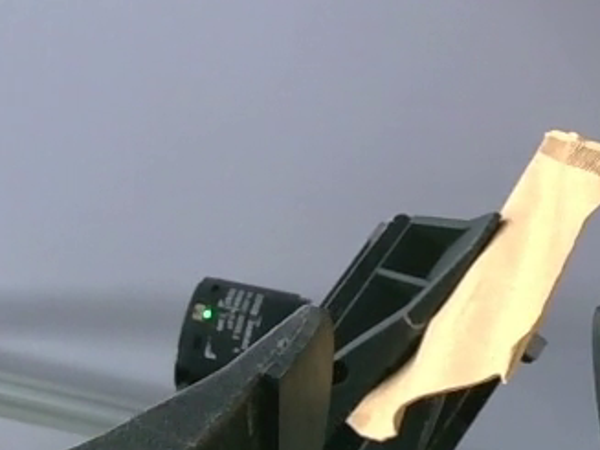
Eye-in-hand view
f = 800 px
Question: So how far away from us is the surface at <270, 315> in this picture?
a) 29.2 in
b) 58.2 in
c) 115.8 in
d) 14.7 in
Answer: d)

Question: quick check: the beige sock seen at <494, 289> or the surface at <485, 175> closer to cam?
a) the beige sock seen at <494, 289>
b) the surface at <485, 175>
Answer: a)

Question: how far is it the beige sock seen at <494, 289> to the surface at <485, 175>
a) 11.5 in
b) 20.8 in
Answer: b)

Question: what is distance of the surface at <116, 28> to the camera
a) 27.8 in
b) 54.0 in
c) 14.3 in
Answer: a)

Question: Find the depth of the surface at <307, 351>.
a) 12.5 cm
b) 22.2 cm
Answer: a)

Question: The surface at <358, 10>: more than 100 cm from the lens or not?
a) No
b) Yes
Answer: a)

